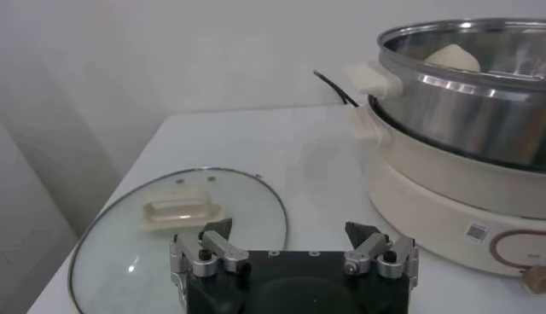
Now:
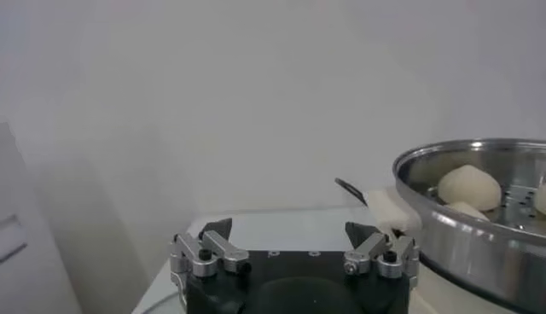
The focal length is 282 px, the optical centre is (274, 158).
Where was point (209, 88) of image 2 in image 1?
out of view
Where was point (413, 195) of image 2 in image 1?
[399, 59]
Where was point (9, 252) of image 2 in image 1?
out of view
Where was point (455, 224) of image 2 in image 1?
[440, 83]
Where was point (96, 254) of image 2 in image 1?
[66, 158]
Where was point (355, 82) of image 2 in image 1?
out of view
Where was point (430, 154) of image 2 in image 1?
[417, 33]
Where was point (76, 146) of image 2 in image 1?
[14, 31]
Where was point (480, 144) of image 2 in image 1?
[469, 25]
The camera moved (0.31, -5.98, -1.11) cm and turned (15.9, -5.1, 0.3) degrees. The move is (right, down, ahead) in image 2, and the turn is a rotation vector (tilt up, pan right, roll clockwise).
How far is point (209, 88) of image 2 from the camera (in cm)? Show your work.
Match in image 1: out of view, so can't triangulate
Estimated depth ~ 66.1 cm
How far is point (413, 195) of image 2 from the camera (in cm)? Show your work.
Match in image 1: (399, 59)
Lens distortion: small
With the camera's turn undone = (399, 59) rotated by (-15.9, 5.1, -0.3) degrees = (422, 138)
Parallax in y = 138 - 195 = -57 px
Pixels from centre = 138 - 158 = -20 px
Depth = (focal length * move down - pixels from centre * move ahead) / parallax = (282 * (-5.98) - (-20) * (-1.11)) / (-57) = (-1686.36 - 22.2) / (-57) = -1708.56 / (-57) = 30.0 cm
